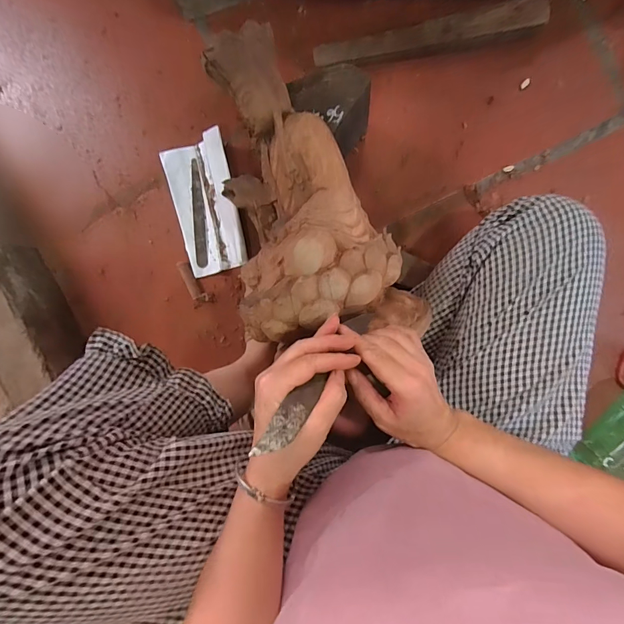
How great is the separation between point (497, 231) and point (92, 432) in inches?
18.13

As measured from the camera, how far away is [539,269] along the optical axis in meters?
0.413

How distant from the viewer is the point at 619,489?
302mm

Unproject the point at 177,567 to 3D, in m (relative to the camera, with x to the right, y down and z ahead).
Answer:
(-0.108, 0.206, 0.303)

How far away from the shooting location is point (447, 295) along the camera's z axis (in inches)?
18.89

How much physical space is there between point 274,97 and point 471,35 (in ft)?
1.077

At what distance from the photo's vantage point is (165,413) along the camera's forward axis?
14.48 inches

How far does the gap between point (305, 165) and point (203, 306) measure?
312 millimetres

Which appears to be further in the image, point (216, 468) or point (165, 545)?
point (216, 468)

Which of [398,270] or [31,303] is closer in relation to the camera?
[398,270]

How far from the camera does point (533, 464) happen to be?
327 mm

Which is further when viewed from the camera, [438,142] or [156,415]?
[438,142]

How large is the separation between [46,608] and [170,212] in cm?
52.7

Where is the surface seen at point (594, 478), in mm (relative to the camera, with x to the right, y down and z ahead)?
(234, 138, 311)

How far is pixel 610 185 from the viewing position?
540 millimetres

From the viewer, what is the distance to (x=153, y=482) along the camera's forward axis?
0.295 m

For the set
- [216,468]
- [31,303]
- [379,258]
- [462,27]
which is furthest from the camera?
[31,303]

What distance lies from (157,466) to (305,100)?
0.440 metres

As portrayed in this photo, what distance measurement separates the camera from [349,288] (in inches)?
15.15

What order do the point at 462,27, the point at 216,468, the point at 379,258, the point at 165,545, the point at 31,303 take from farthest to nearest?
1. the point at 31,303
2. the point at 462,27
3. the point at 379,258
4. the point at 216,468
5. the point at 165,545

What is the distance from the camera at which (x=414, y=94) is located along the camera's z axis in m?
0.580

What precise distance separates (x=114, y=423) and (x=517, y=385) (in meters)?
0.403

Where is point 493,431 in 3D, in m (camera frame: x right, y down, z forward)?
(0.172, 0.113, 0.355)
